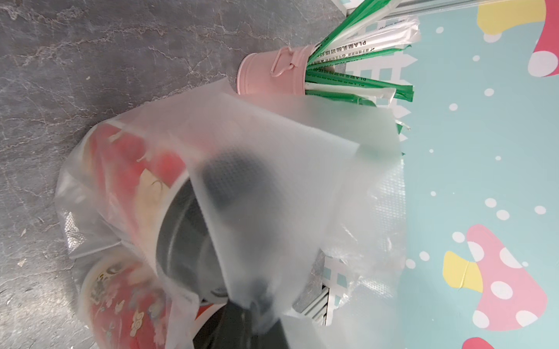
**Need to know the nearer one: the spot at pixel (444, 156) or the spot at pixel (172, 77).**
The spot at pixel (172, 77)

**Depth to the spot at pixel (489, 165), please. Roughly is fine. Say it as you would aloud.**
Sixty centimetres

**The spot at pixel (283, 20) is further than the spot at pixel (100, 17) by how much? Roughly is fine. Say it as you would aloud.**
Twenty-three centimetres

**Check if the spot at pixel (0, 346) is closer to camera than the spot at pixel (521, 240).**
Yes

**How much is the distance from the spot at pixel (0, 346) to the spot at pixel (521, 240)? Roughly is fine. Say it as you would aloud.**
Seventy-nine centimetres

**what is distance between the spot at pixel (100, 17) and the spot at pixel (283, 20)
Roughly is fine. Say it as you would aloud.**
Thirty-one centimetres

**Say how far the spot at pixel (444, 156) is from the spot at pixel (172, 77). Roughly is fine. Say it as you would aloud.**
Sixty-one centimetres

